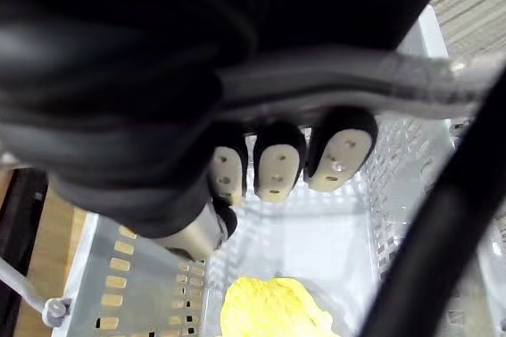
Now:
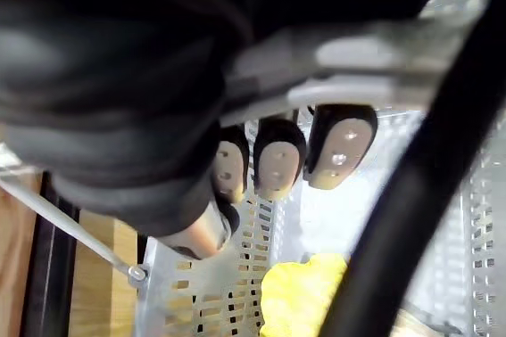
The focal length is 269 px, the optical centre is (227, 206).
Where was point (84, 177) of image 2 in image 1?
on the gripper
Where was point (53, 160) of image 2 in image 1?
on the gripper
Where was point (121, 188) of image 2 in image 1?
on the gripper
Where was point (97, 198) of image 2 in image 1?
on the gripper
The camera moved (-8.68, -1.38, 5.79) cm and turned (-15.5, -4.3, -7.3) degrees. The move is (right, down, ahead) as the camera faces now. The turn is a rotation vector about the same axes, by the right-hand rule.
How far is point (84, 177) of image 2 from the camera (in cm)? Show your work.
Same point in image 1: it moves with the camera, so can't triangulate
Depth by eye ≈ 6.1 cm
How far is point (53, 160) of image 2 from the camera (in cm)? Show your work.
Same point in image 1: it moves with the camera, so can't triangulate
Depth by eye ≈ 5.8 cm
